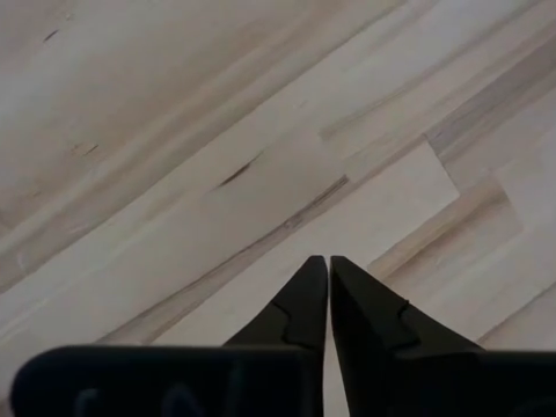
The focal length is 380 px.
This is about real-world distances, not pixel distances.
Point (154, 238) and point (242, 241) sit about 47 mm from each other.
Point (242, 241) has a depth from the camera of 212 mm.
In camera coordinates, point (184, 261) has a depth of 210 mm.
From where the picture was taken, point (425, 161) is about 215 mm away.
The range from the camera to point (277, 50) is 195 mm.
